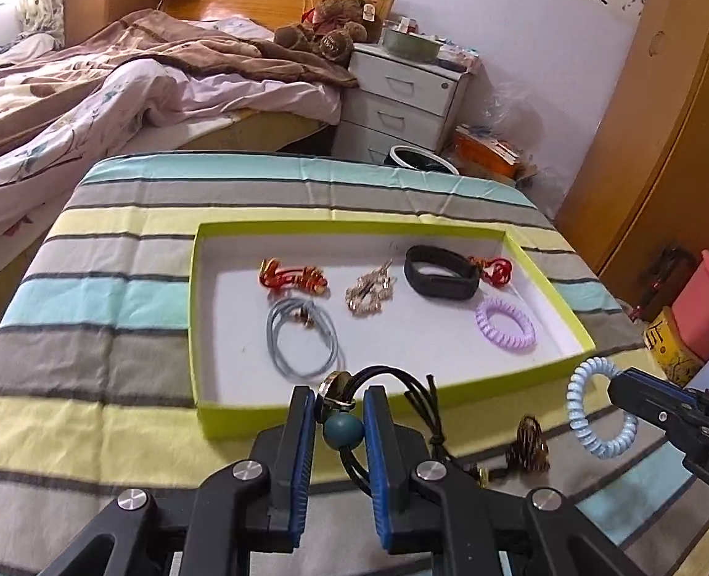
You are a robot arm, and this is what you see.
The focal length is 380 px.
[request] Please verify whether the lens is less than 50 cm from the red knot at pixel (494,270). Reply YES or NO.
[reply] YES
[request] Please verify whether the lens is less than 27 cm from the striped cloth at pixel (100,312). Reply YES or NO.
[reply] YES
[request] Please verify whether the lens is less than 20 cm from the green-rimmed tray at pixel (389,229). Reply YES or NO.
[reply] NO
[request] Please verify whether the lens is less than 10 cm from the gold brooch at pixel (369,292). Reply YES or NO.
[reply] NO
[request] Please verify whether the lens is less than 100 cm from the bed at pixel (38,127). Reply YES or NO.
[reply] YES
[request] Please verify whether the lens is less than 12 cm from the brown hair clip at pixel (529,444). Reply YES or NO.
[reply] NO
